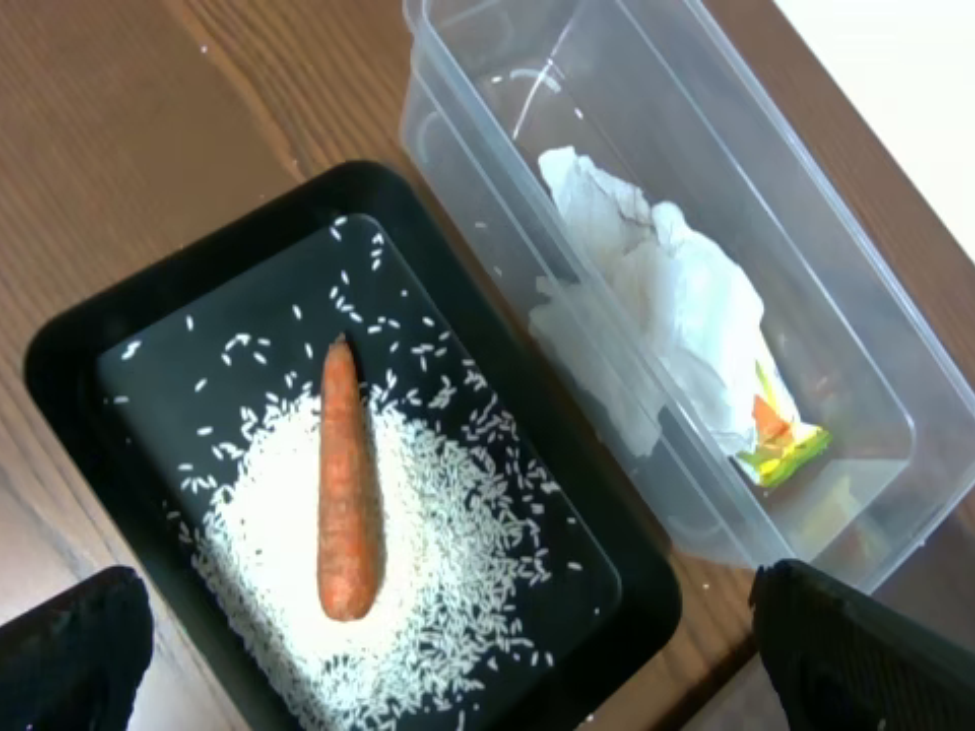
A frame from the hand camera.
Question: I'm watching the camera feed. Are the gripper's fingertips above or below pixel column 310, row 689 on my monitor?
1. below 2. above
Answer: 2. above

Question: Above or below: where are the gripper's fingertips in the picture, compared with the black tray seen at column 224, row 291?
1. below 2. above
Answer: 1. below

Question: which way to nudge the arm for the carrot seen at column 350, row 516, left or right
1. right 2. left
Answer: 2. left

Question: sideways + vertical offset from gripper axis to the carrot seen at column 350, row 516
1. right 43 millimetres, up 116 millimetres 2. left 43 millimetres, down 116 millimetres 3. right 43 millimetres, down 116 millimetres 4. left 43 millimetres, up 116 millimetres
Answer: 2. left 43 millimetres, down 116 millimetres

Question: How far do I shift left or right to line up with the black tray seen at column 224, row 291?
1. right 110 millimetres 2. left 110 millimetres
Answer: 2. left 110 millimetres

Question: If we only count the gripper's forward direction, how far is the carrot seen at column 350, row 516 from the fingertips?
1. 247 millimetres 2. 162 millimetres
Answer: 2. 162 millimetres

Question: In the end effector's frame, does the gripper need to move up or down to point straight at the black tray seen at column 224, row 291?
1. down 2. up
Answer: 1. down

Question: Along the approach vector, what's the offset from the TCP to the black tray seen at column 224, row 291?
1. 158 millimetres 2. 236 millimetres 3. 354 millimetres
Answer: 2. 236 millimetres

